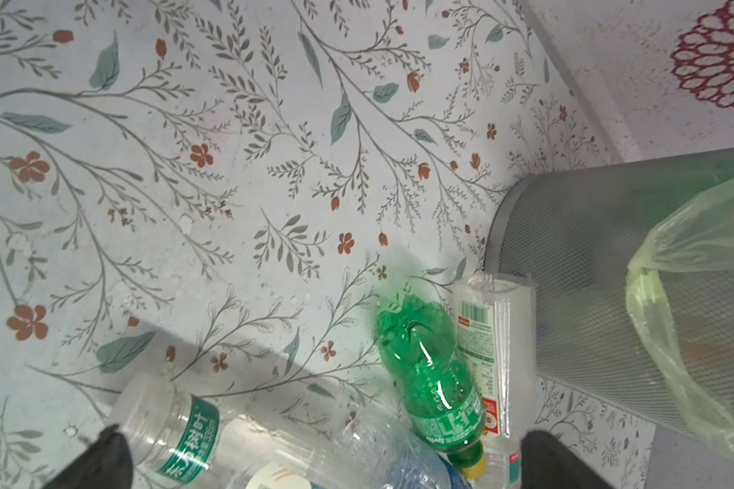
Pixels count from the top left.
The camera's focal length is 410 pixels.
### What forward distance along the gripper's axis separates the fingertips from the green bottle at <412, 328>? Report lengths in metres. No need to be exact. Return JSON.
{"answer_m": 0.18}

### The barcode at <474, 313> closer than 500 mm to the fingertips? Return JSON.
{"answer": true}

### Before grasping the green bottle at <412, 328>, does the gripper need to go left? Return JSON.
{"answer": false}

